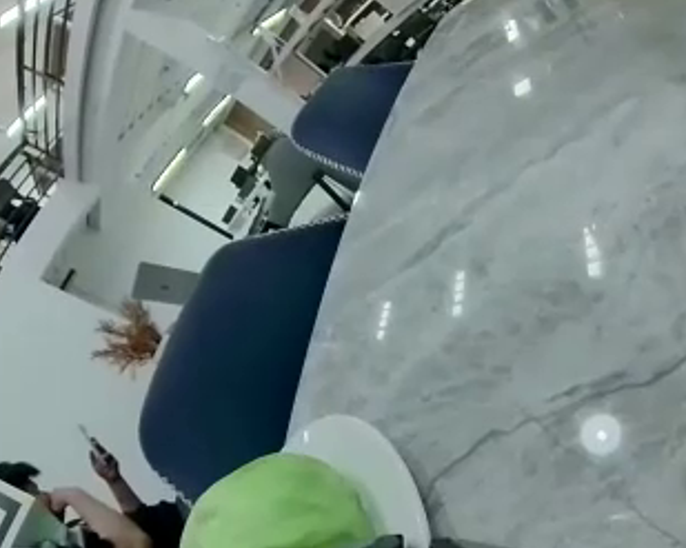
Q: Is the plate less than 2.1 inches out from the lens? Format: JSON
A: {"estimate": false}
Q: How far does the spot at column 327, row 336 lie from the point of view of this shot in inches? Format: JSON
A: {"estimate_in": 9.4}
Q: How far does the camera sit from the spot at column 611, row 484 in inches? Format: JSON
A: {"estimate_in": 2.2}
